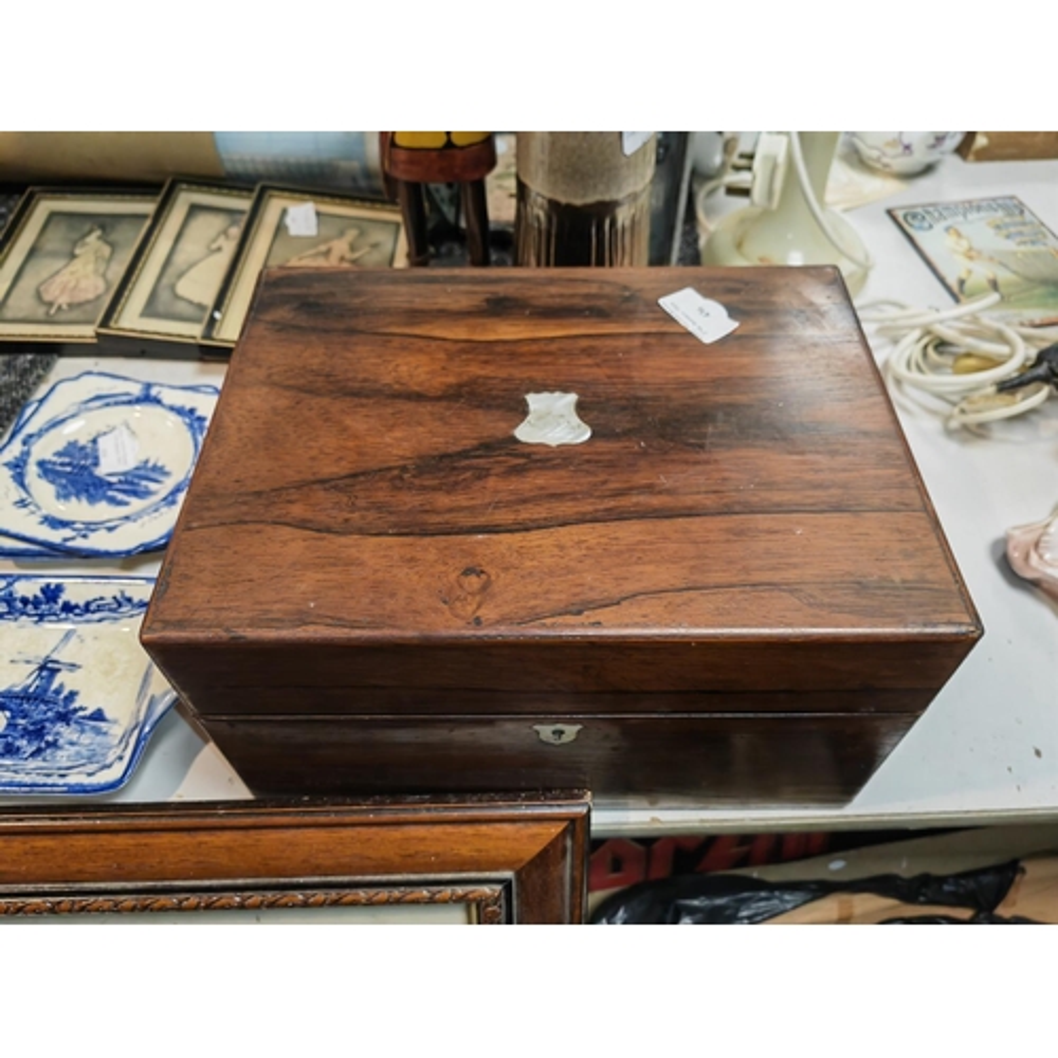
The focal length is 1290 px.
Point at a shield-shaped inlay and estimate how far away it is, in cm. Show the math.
Pixel: (553, 422)
Opposite edges: (525, 420), (589, 426)
Span in the image = √((589 - 525)² + (426 - 420)²) = 64 px
Real span ≈ 2.5 cm
Distance from the camera = focal length × real span / span in the image = 1290 × 2.5 / 64 = 50.4 cm
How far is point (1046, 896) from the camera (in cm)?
64.8
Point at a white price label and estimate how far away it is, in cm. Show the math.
Pixel: (699, 314)
Opposite edges: (665, 297), (731, 331)
Span in the image = √((731 - 665)² + (331 - 297)²) = 74 px
Real span ≈ 3.1 cm
Distance from the camera = focal length × real span / span in the image = 1290 × 3.1 / 74 = 54.0 cm
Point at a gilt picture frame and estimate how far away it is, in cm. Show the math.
Pixel: (293, 248)
Opposite edges: (206, 324), (396, 206)
Span in the image = √((396 - 206)² + (324 - 206)²) = 224 px
Real span ≈ 12.3 cm
Distance from the camera = focal length × real span / span in the image = 1290 × 12.3 / 224 = 70.8 cm
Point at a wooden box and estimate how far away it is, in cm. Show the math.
Pixel: (555, 555)
Opposite edges: (174, 536), (949, 555)
Span in the image = √((949 - 174)² + (555 - 536)²) = 775 px
Real span ≈ 29.4 cm
Distance from the camera = focal length × real span / span in the image = 1290 × 29.4 / 775 = 48.9 cm
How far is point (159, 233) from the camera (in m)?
0.707
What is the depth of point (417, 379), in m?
0.526
